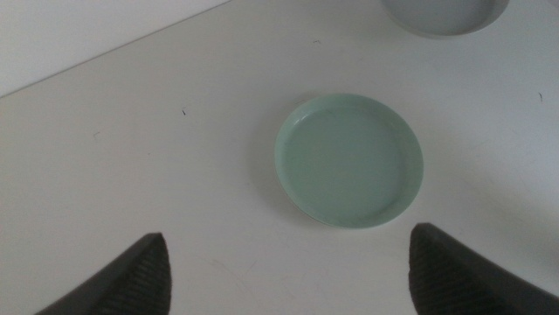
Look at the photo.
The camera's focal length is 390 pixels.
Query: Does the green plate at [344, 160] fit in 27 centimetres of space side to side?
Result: Yes.
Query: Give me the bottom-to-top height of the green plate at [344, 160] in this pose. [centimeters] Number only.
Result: 1.9
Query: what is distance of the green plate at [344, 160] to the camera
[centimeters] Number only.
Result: 52.4
